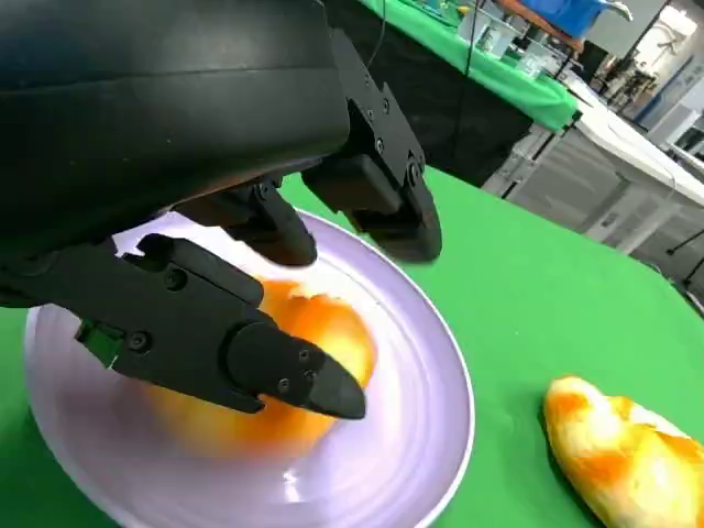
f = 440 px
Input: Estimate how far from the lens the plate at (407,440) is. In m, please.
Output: Around 0.207 m.
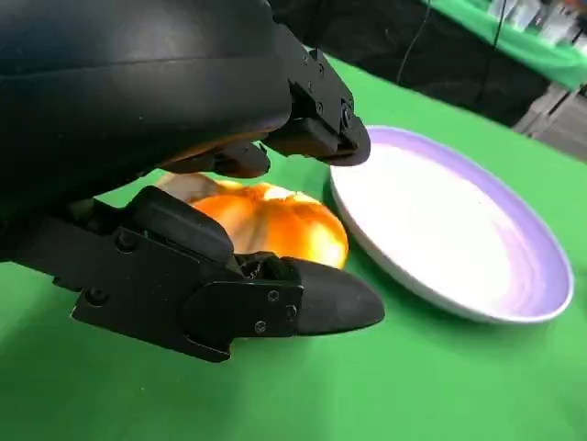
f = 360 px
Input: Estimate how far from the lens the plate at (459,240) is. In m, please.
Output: Around 0.283 m.
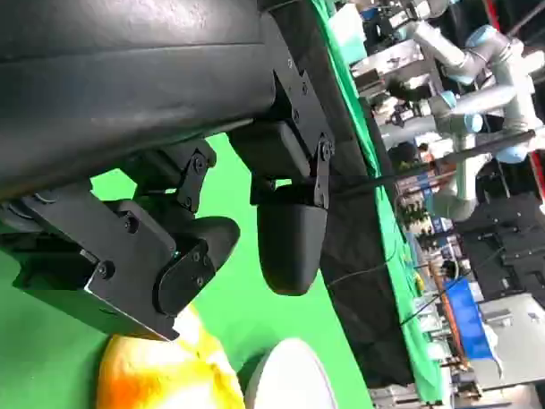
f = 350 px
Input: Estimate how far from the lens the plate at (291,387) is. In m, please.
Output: Around 0.335 m.
